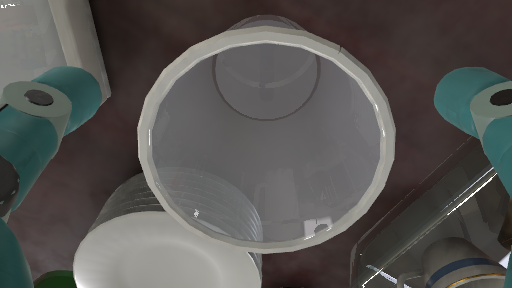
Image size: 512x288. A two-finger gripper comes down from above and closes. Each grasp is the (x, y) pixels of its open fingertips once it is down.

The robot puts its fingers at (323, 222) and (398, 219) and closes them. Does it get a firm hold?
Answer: No

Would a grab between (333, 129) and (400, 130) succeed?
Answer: Yes

